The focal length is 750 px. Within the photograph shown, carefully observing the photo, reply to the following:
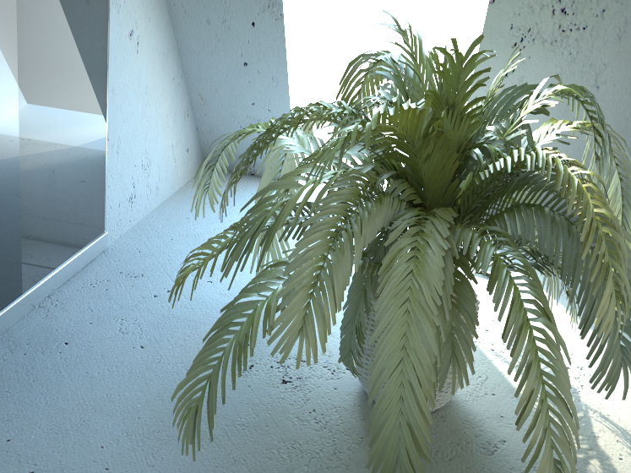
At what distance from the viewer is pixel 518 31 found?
236 centimetres

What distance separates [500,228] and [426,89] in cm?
36

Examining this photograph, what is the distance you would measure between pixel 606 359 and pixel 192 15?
6.06 ft

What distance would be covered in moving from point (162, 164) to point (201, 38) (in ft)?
1.62

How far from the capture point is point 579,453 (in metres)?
1.71

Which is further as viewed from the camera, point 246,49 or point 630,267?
point 246,49

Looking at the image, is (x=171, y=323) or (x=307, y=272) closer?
(x=307, y=272)

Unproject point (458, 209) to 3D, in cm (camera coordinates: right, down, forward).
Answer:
(31, -6, 164)

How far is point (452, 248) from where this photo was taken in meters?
1.45

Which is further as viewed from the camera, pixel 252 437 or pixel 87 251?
pixel 87 251

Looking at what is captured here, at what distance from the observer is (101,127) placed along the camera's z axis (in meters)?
2.26

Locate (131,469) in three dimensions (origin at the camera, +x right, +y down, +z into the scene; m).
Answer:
(-0.36, 0.46, 1.50)

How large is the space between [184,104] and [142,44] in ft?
1.72

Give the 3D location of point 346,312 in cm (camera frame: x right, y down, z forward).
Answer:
(7, 16, 157)

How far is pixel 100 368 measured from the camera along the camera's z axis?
1.81m

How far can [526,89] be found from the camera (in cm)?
163

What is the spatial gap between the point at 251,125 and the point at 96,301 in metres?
0.69

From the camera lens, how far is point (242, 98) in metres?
2.92

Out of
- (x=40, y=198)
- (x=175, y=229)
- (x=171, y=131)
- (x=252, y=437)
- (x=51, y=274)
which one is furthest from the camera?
(x=171, y=131)

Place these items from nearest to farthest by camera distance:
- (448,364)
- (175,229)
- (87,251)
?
(448,364), (87,251), (175,229)

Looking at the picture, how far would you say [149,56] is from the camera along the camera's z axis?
8.24 ft

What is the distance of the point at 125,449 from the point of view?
155cm

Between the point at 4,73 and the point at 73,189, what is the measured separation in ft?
1.66
